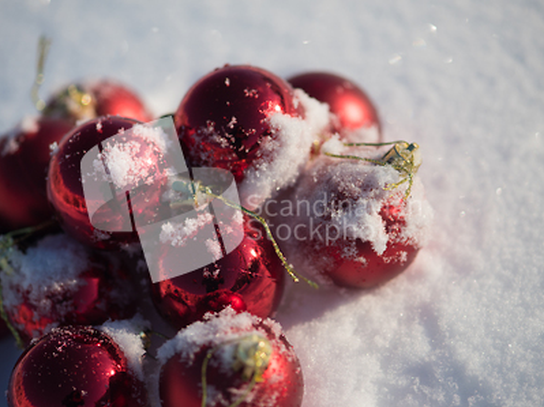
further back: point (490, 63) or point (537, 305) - point (490, 63)
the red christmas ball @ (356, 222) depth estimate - 211 mm
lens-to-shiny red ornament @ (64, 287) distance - 220 mm
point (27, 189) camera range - 240 mm
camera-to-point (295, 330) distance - 237 mm
